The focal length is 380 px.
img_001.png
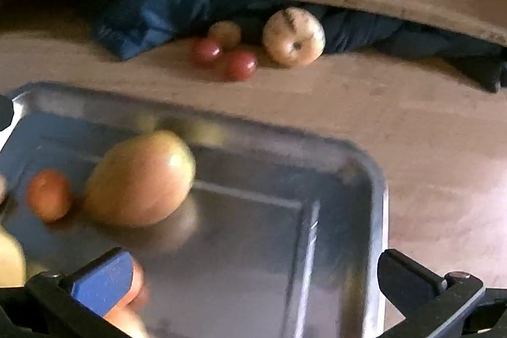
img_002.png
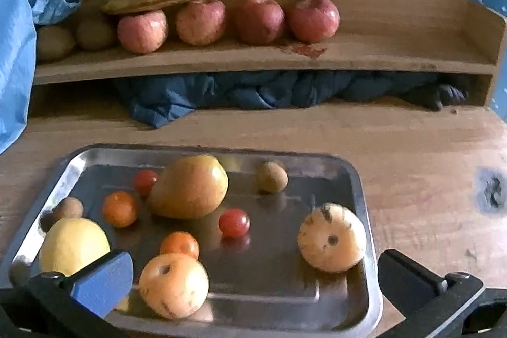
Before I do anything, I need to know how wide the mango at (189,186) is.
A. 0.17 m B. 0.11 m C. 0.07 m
C.
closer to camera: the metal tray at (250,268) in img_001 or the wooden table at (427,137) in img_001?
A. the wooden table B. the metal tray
B.
